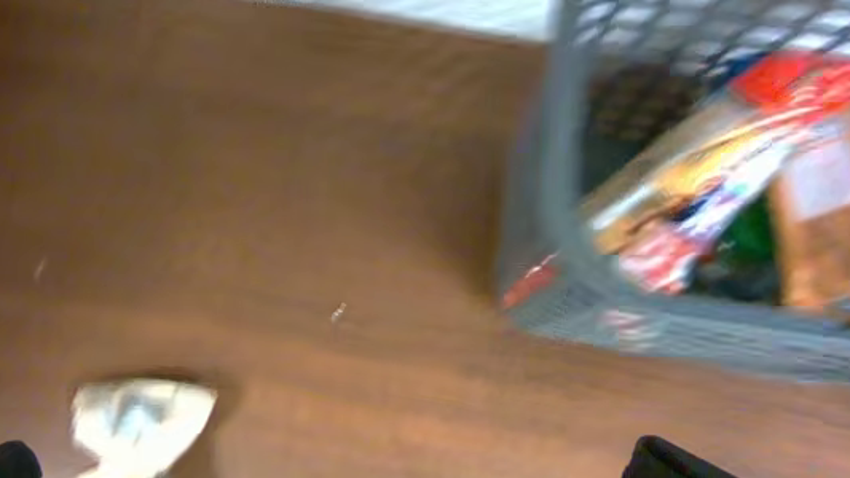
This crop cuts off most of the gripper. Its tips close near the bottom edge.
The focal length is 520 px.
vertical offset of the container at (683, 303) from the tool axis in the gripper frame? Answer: For the arm to point straight at the container at (683, 303), its up/down shift in the gripper frame is 4.9 cm down.
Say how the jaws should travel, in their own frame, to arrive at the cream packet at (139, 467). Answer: It's 19.6 cm to the left, 26.7 cm down and 26.4 cm forward in the gripper's frame.
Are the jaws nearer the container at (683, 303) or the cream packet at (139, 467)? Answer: My pick is the container.
